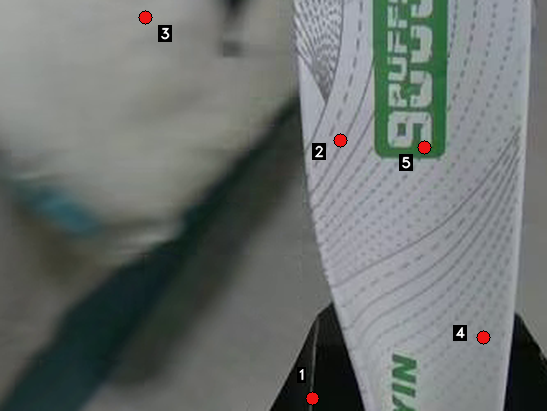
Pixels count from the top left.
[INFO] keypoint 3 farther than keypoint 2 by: 0.513 m.
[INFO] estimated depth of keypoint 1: 0.071 m.
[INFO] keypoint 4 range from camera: 0.064 m.
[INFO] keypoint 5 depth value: 0.064 m.
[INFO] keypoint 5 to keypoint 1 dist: 0.029 m.
